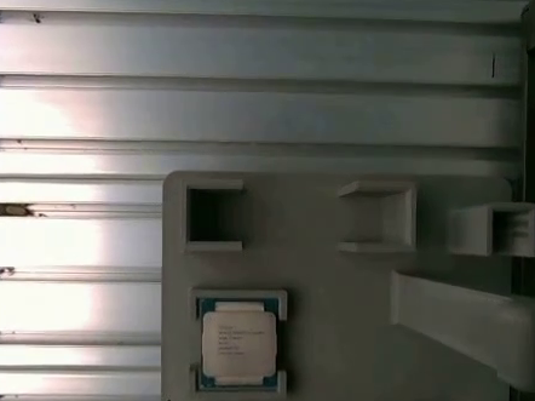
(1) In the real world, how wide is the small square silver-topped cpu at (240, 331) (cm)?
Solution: Around 4 centimetres
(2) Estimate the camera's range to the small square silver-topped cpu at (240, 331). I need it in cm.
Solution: Around 28 centimetres
